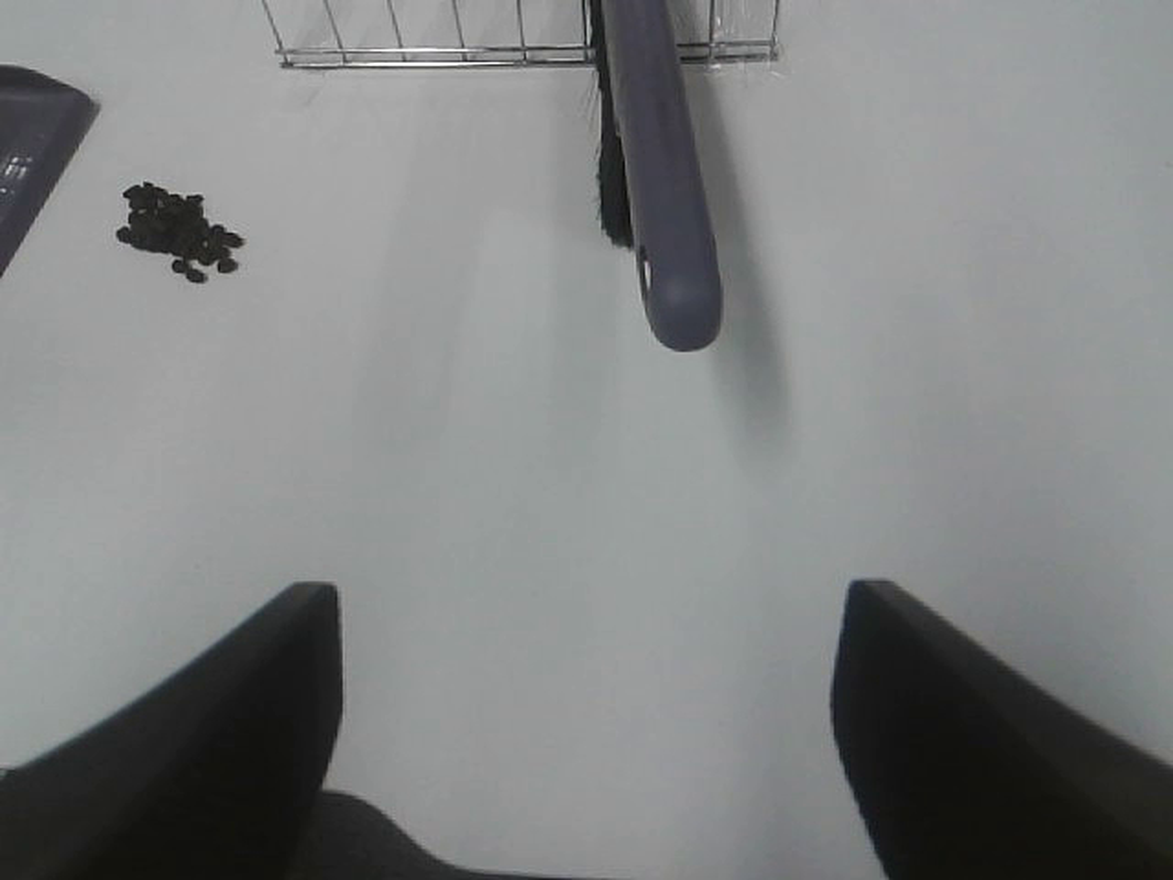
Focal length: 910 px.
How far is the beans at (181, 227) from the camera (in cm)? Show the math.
Physical size ≈ 4.0 cm
Opposite edges: (166, 254), (201, 195)
Apparent size = sqrt((201 - 166)^2 + (254 - 195)^2) = 69 px
Distance = focal length * physical size / apparent size = 910 * 4.0 / 69 = 52.8 cm
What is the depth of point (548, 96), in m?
0.54
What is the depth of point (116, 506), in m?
0.44
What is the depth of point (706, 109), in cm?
52.8
